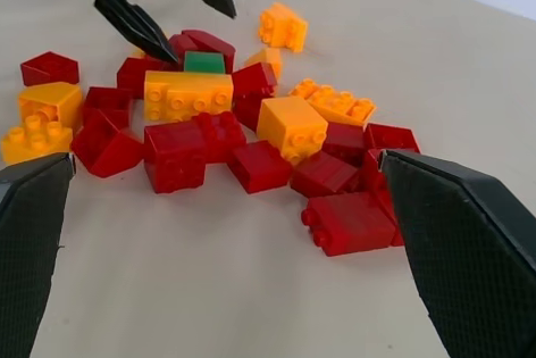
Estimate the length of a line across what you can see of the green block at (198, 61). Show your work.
Physical span ~ 3.1 cm
Edge pixels: (184, 61), (224, 63)
Apparent span = sqrt((224 - 184)**2 + (63 - 61)**2) = 40 px
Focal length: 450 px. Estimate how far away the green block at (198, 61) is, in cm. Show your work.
Depth = focal length * physical span / apparent span = 450 * 3.1 / 40 = 34.9 cm
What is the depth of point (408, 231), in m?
0.092
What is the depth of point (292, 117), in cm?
29.1
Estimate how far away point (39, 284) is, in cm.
8.1
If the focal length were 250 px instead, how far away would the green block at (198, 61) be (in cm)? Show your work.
Depth = focal length * physical span / apparent span = 250 * 3.1 / 40 = 19.4 cm
